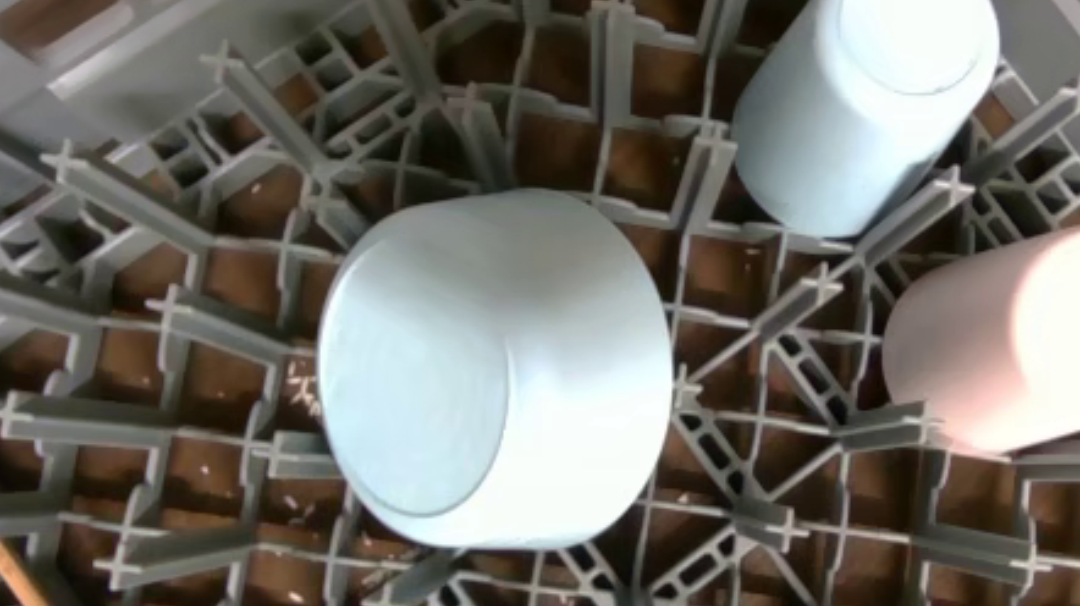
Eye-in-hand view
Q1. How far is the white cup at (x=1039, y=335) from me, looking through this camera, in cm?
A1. Around 22.2 centimeters

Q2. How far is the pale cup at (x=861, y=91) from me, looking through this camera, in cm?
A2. Around 24.0 centimeters

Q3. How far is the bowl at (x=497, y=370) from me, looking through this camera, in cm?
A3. Around 20.6 centimeters

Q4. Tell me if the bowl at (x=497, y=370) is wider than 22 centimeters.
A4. No

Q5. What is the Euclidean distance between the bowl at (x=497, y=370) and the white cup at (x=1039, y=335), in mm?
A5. Around 150 millimeters

